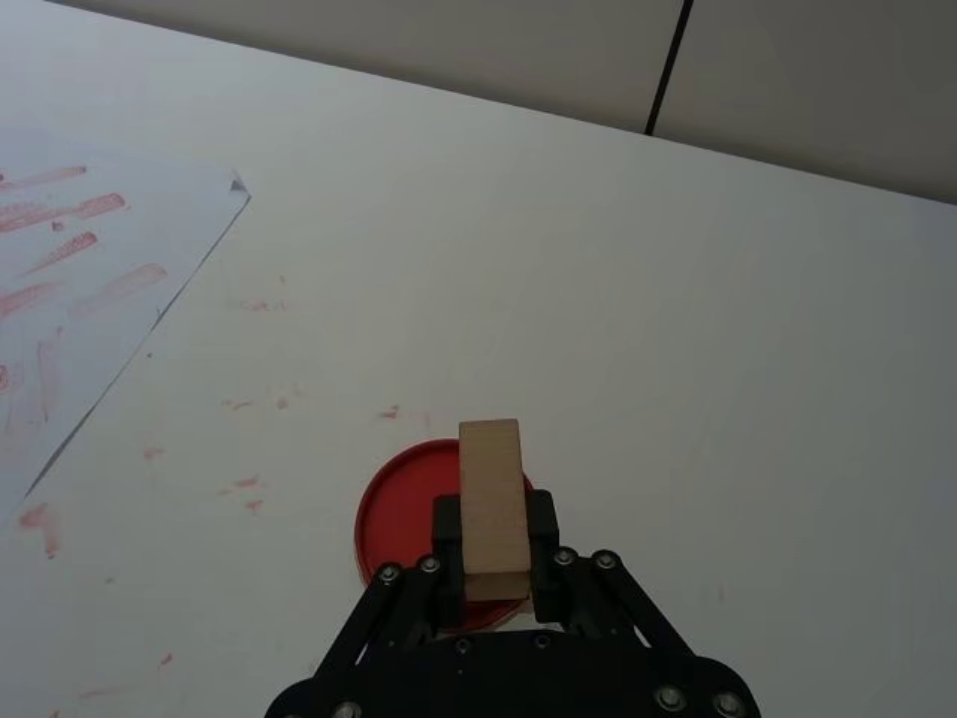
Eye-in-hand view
Input: Width of the stamp greater than 4 cm? Answer yes or no.
Output: no
Input: Whats the length of the stamp
[centimetres] Roughly is fine.
Output: 5 cm
Input: depth from camera for the stamp
[centimetres] Roughly is fine.
Output: 16 cm
